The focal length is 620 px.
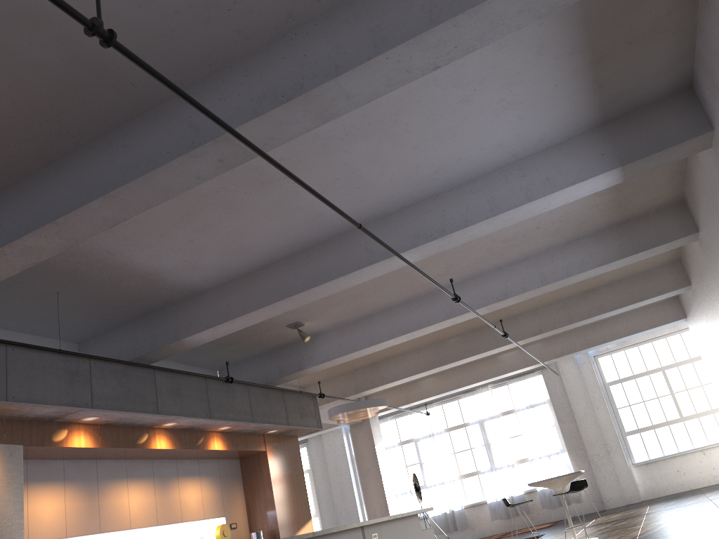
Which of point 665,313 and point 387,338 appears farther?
point 665,313

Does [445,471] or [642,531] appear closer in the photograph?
[642,531]

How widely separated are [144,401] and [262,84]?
488 cm

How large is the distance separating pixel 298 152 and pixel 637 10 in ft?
9.55

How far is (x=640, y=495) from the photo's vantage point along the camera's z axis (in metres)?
15.4

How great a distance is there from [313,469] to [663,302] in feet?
36.7

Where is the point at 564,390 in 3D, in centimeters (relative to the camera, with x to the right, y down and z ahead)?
(478, 287, 1662)

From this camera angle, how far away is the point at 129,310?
7678 mm

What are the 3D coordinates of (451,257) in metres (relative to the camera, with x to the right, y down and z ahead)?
(0.90, -0.35, 8.46)

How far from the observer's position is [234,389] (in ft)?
30.5

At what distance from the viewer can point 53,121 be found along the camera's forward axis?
4399mm

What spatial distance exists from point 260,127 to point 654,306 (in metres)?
11.7

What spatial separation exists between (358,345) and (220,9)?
261 inches

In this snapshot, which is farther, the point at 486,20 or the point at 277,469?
the point at 277,469

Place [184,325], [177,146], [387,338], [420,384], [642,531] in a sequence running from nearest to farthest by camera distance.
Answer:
[177,146], [184,325], [642,531], [387,338], [420,384]

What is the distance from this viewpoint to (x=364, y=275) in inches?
276

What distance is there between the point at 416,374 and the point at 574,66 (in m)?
8.18

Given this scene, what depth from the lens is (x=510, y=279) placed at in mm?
9163

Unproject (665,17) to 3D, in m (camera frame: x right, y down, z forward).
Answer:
(2.19, -2.08, 4.87)

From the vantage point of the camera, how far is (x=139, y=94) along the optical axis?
435 cm

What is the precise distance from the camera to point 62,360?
6667 millimetres

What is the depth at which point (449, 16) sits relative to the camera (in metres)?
3.67

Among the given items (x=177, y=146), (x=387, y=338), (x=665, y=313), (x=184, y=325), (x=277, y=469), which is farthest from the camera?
(x=665, y=313)
